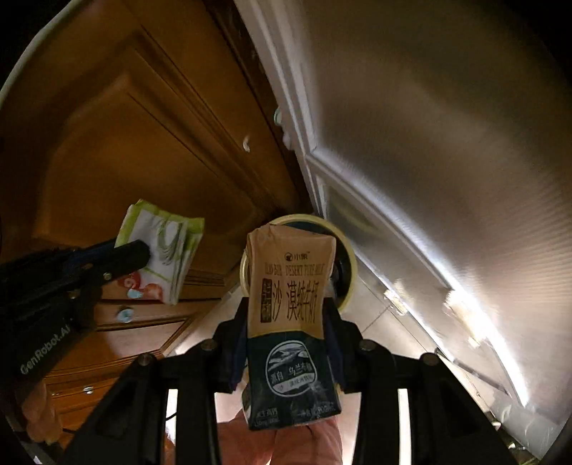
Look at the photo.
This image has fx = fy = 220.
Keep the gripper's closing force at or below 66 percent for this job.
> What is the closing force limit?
66 percent
> which of point 165,104 and the bin at 352,264 does the camera see from farther away
The bin at 352,264.
> Say how far the bin at 352,264 is from point 159,130.
36.3 centimetres.
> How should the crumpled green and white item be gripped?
Pinch it lightly but securely, since it looks thin and flexible.
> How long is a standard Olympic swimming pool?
50 metres
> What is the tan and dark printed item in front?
Wrapper
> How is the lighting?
Dim, with bright reflections on the right
